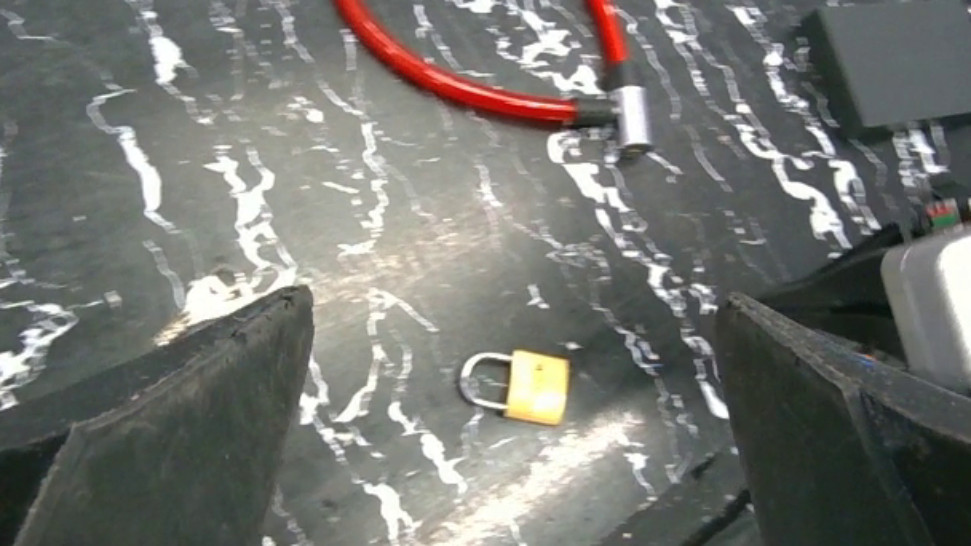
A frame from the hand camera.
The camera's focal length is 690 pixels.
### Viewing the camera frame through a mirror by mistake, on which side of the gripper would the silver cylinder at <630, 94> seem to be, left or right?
left

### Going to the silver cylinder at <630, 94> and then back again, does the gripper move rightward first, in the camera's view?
yes

